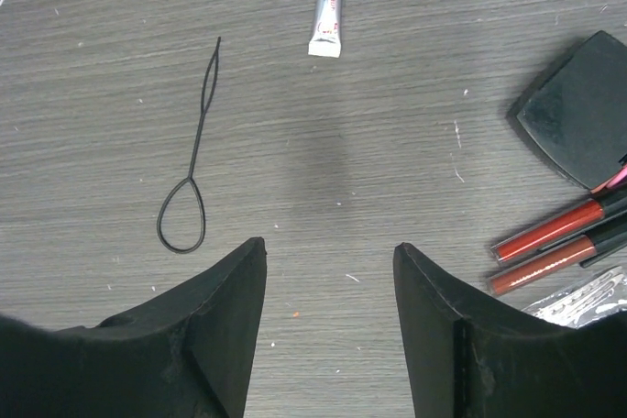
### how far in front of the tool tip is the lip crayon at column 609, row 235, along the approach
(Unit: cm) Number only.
5.2

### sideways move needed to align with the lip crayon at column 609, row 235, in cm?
16.4 right

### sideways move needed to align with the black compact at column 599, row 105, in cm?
14.5 right

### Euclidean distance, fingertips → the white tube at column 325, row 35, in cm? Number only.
14.6

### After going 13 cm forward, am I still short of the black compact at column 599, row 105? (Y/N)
N.

